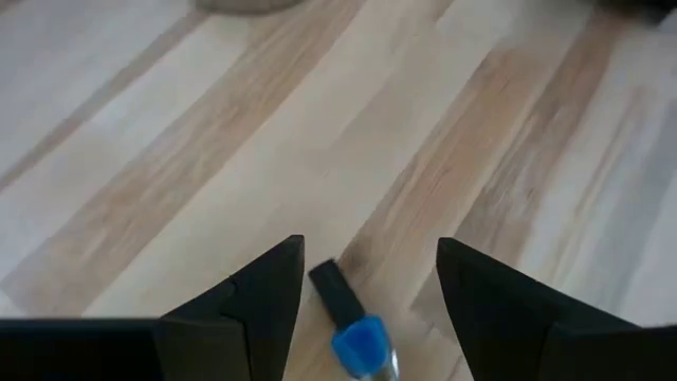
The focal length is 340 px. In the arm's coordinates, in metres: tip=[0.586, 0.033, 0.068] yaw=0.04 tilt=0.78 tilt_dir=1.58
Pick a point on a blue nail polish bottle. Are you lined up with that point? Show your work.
Blue nail polish bottle: pixel (354, 328)
Going straight down, the gripper lands at: (354, 285)
Offset right in the image ≈ -0.001 m
Offset up in the image ≈ -0.021 m
Image right, in the arm's axes = (cos(yaw), sin(yaw)) = (cos(0.04), sin(0.04)) = (0.999, 0.040)
Image up, in the arm's axes = (-sin(yaw), cos(yaw)) = (-0.040, 0.999)
Move = offset right × image right + offset up × image up = -0.001 × (0.999, 0.040) + (-0.021) × (-0.040, 0.999) = (0.000, -0.021) m
New position = tip + move = (0.586, 0.033) + (0.000, -0.021) = (0.586, 0.012) m
Distance to move = √(0.000² + (-0.021)²) = 0.021 m
Lined up (within 0.02 m)? 0.021 ≥ 0.02, so no
